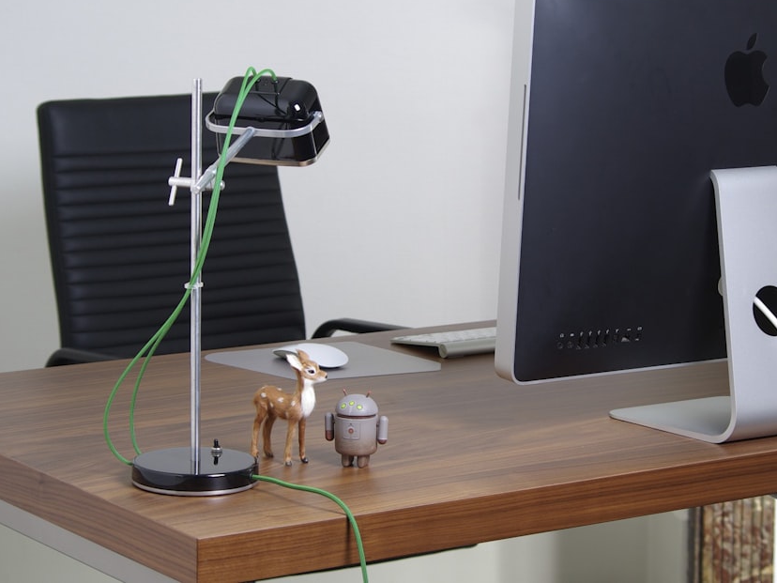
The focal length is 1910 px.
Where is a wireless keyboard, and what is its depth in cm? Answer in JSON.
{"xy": [453, 342], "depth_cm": 266.7}
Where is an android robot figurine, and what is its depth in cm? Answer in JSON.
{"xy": [356, 428], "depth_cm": 196.3}
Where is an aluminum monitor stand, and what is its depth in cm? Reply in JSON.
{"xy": [747, 338], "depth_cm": 211.5}
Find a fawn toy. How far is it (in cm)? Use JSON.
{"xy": [287, 407], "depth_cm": 198.3}
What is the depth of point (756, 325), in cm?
212.8
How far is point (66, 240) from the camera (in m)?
3.07
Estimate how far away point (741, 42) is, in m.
2.13
